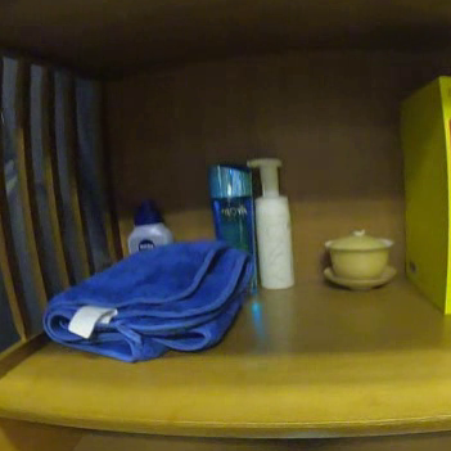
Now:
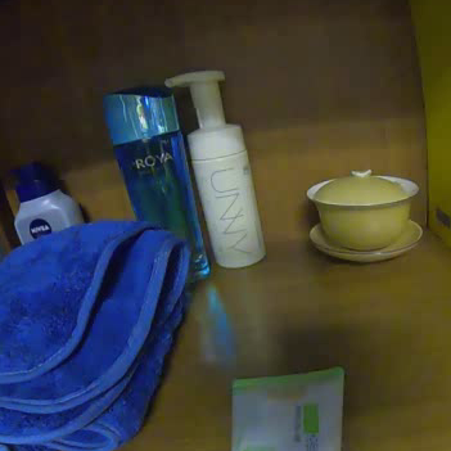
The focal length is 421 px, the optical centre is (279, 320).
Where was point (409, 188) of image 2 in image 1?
[388, 243]
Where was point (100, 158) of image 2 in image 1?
[195, 206]
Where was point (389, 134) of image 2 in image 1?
[383, 209]
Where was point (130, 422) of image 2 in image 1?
[216, 334]
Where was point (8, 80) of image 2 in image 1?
[135, 140]
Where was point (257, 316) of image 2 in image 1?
[287, 307]
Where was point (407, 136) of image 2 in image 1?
[393, 211]
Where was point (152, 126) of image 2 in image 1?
[234, 189]
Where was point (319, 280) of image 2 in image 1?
[327, 299]
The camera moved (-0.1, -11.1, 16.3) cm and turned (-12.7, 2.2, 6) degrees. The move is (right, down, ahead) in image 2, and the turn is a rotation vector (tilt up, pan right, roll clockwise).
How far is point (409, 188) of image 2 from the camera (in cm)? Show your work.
Same point in image 1: (388, 243)
Lens distortion: too large to triangulate
Depth ≈ 28.7 cm
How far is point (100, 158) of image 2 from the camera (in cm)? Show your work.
Same point in image 1: (195, 206)
Lens distortion: too large to triangulate
Depth ≈ 32.0 cm
